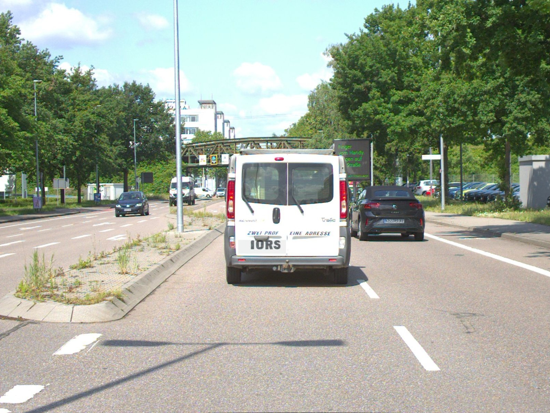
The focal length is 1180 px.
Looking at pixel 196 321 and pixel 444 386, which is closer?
pixel 444 386

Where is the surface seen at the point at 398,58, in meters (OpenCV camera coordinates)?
(7.23, -8.64, 69.09)

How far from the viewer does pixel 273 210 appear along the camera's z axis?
16573 millimetres

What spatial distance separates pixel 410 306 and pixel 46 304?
4.53 metres

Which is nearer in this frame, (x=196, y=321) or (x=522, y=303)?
(x=196, y=321)

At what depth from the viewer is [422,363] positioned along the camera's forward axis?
10002mm

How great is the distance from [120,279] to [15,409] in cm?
853

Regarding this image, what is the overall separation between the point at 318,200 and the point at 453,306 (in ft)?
15.2

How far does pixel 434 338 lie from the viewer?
11723 mm

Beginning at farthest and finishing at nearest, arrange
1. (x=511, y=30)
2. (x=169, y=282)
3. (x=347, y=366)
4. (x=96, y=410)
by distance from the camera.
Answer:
(x=511, y=30), (x=169, y=282), (x=347, y=366), (x=96, y=410)

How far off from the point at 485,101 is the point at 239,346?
4125cm

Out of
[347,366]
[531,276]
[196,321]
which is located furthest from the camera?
[531,276]

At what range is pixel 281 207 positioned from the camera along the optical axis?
54.4ft

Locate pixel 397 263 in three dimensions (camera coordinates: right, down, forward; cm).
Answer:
(234, 108, 2240)

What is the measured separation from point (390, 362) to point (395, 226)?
68.9 feet

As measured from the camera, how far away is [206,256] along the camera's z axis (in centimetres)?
2412

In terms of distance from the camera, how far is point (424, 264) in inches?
875

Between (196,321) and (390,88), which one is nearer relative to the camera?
(196,321)

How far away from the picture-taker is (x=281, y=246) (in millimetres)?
16610

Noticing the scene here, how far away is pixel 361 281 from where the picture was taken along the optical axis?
18.0m

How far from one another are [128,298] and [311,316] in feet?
7.24

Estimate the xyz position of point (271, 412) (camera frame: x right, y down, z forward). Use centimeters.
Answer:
(-2, 137, 792)

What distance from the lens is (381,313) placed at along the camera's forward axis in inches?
548
